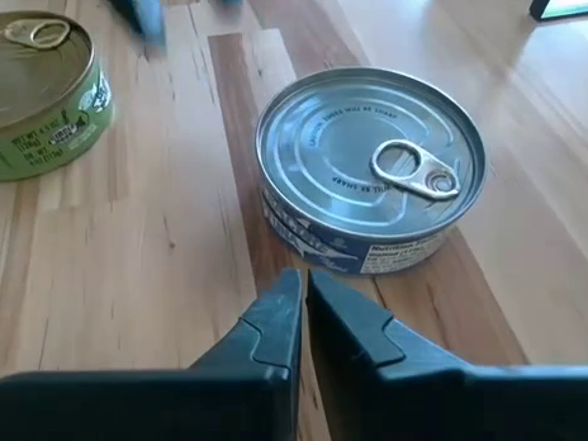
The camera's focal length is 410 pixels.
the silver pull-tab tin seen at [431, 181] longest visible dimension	31 mm.
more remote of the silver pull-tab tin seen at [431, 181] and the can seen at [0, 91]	The can.
